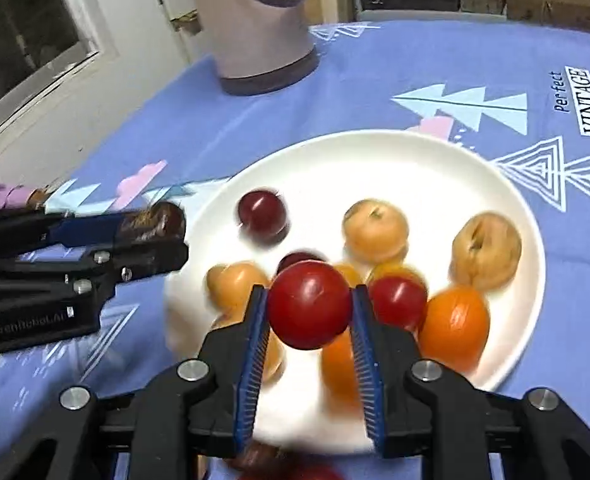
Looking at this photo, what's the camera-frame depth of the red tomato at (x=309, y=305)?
about 110 mm
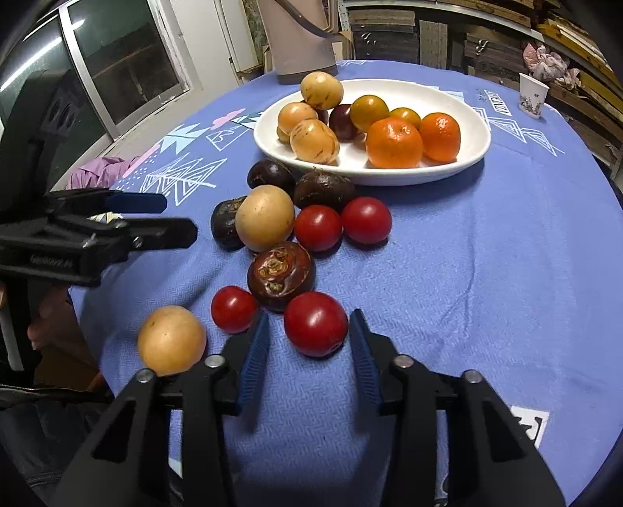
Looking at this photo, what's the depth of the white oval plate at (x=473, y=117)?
about 186 mm
